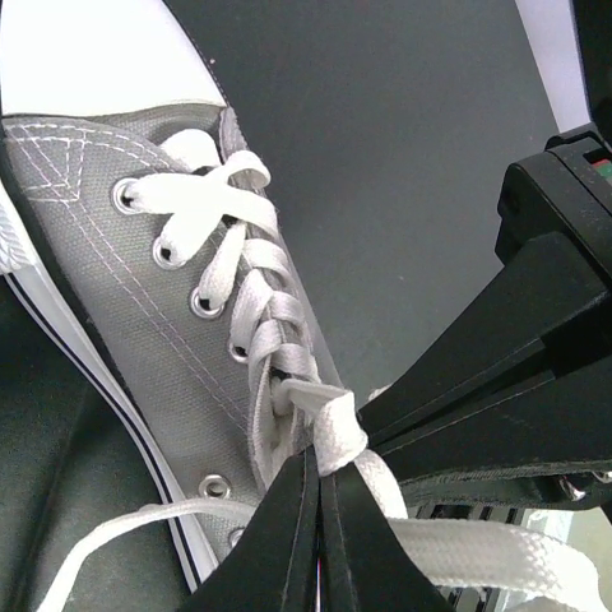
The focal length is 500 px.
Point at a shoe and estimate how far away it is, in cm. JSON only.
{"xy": [111, 179], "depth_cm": 12.0}
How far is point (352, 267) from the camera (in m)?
0.258
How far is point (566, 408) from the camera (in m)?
0.089
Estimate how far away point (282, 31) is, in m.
0.247
